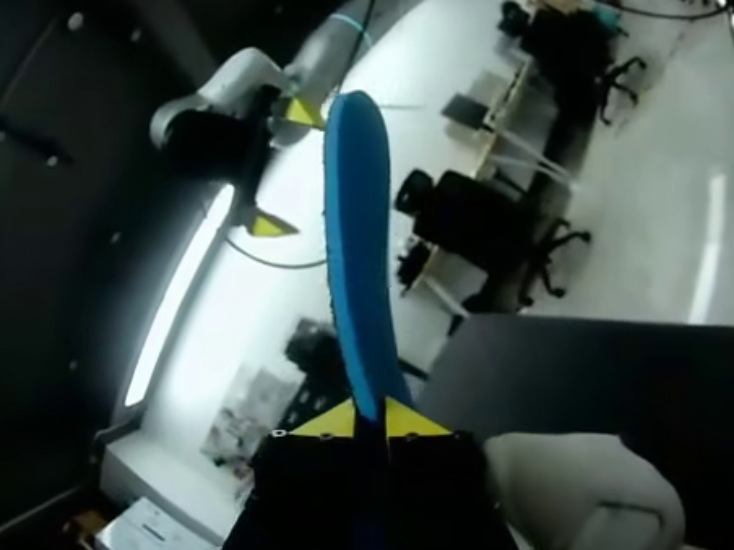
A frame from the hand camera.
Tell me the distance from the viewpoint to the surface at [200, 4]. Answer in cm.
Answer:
Estimated at 193.6 cm.
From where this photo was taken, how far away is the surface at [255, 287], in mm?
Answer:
3078 mm.
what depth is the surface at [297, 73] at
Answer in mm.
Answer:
The camera is 482 mm from the surface at [297, 73].
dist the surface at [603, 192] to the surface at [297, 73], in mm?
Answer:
Approximately 2019 mm.
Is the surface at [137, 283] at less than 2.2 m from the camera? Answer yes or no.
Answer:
No
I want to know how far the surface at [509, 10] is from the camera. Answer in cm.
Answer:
Around 234.7 cm.
